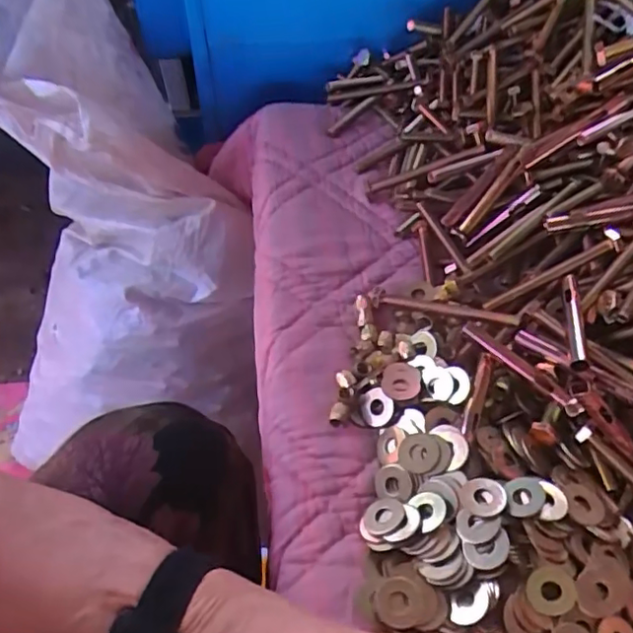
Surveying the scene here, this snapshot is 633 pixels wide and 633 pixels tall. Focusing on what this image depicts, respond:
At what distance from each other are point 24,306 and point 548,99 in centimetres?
102.7

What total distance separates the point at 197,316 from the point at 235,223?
116 millimetres

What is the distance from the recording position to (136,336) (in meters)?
0.68

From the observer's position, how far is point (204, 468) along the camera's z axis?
346mm

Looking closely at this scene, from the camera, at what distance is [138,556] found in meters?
0.27

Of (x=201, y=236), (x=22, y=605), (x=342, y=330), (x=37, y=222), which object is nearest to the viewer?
(x=22, y=605)

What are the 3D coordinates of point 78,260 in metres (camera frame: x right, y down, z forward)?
(-0.272, -0.064, 0.683)

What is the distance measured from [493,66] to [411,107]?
88 mm

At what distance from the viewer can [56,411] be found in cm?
72.4

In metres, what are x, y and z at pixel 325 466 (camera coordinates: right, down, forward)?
(0.006, 0.092, 0.368)

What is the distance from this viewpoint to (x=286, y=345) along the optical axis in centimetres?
42.7

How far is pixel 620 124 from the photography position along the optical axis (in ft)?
1.47

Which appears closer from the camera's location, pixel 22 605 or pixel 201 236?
pixel 22 605

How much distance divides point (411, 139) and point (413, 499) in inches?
12.84

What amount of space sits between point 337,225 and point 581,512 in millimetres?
279

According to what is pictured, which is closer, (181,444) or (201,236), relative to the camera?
(181,444)

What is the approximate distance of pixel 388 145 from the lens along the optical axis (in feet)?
1.82

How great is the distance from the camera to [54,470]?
34.1 cm

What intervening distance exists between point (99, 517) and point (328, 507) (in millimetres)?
132

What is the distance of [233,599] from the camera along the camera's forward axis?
0.826 feet

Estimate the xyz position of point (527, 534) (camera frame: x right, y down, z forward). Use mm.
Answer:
(115, 118, 324)

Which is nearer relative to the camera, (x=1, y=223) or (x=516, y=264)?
(x=516, y=264)

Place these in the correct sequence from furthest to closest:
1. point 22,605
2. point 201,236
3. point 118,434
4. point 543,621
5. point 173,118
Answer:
1. point 173,118
2. point 201,236
3. point 118,434
4. point 543,621
5. point 22,605
